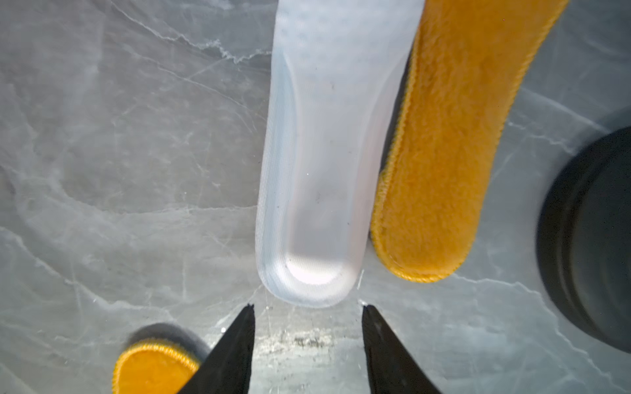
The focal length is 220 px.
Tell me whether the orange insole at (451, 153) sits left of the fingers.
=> no
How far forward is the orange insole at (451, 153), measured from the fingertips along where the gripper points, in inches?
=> approx. 1.9 in
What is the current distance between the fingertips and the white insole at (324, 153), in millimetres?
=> approx. 79 mm
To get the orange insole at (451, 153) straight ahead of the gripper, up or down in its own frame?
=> up
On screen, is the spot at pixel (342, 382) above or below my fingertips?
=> below
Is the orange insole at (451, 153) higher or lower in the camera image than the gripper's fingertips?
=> higher
